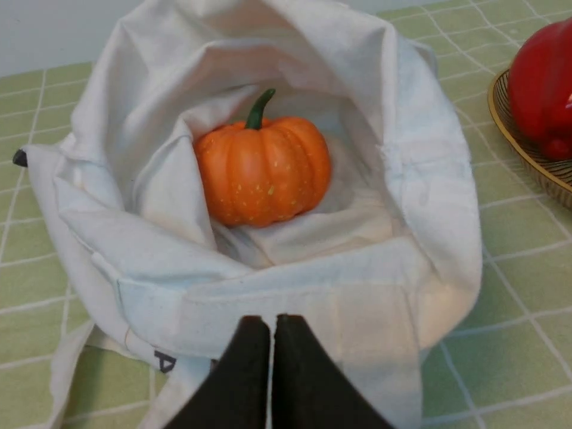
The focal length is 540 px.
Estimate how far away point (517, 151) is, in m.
0.324
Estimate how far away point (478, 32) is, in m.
0.510
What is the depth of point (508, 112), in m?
0.368
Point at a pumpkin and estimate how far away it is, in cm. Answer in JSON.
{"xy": [263, 170], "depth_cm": 28.3}
